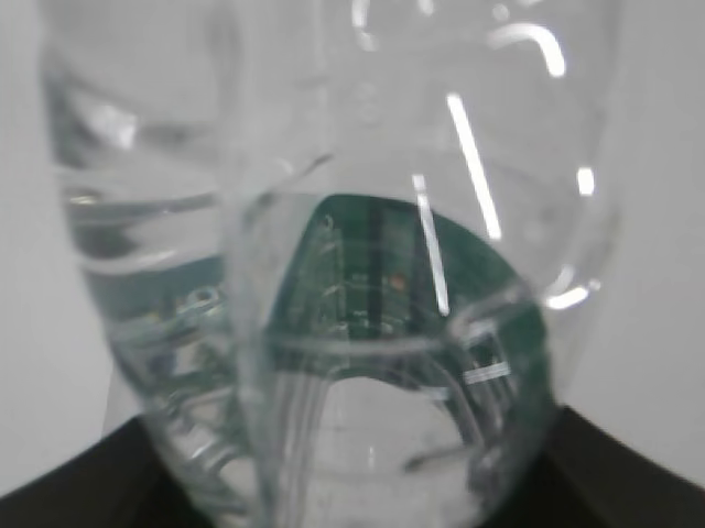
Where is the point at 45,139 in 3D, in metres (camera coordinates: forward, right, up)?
(0.374, -0.212, 0.072)

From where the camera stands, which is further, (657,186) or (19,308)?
(19,308)

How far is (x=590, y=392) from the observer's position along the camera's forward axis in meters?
0.261

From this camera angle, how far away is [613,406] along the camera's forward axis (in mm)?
255

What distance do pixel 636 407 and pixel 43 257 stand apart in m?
0.366

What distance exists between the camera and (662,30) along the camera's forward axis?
25.8 centimetres

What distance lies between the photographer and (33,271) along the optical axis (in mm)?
363

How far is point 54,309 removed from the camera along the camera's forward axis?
359mm

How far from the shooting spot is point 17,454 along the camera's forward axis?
0.349 meters

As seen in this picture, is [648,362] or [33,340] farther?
[33,340]

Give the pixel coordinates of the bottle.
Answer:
[332, 265]

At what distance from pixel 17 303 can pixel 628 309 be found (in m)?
0.358

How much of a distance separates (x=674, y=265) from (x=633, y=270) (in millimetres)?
18

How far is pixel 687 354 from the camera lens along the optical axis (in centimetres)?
23.5

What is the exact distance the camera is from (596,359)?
0.862ft

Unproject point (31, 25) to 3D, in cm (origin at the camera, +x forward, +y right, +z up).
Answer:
(36.2, -21.5, 14.6)

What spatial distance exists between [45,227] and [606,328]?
1.164ft
